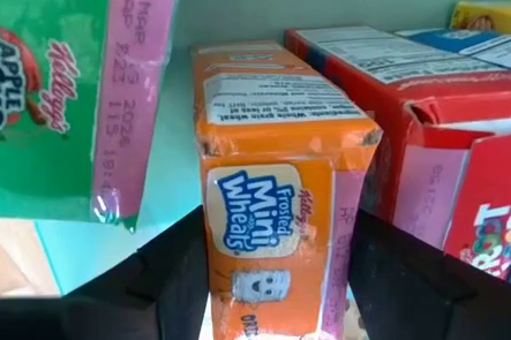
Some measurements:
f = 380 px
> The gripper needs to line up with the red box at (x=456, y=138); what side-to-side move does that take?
right: 36 millimetres
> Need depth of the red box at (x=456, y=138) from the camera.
approximately 82 millimetres
